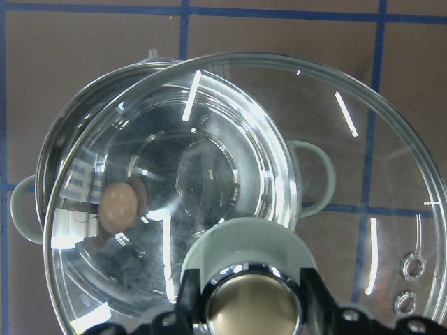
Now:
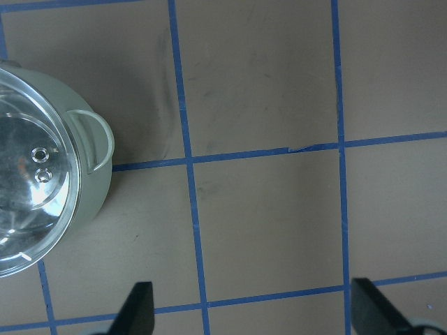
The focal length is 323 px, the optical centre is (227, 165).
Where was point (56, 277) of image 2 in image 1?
hidden
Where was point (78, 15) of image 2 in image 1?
[273, 28]
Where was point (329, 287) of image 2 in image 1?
out of view
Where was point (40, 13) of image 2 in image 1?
[232, 21]
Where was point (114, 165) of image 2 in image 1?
hidden
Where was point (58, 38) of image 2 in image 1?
[245, 50]
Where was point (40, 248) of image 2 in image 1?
hidden
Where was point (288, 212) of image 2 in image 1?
out of view
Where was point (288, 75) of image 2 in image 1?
out of view
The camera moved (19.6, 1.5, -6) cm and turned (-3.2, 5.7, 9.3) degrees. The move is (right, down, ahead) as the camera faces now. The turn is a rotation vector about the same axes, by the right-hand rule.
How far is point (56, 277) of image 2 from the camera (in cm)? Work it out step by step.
Match in image 1: hidden, so can't triangulate
Estimated depth: about 50.2 cm
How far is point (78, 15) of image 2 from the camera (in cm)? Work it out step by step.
Match in image 1: (273, 28)
Lens distortion: small
With the camera's turn undone = (273, 28) rotated by (3.2, -5.7, -9.3) degrees = (217, 4)
Disparity in x = 217 - 78 = 139 px
Pixels from centre = 217 - 227 = -10 px
Depth = (focal length * move right - pixels from centre * move ahead) / disparity = (323 * 19.6 - (-10) * (-6)) / 139 = (6330.8 - 60) / 139 = 6270.8 / 139 = 45.1 cm
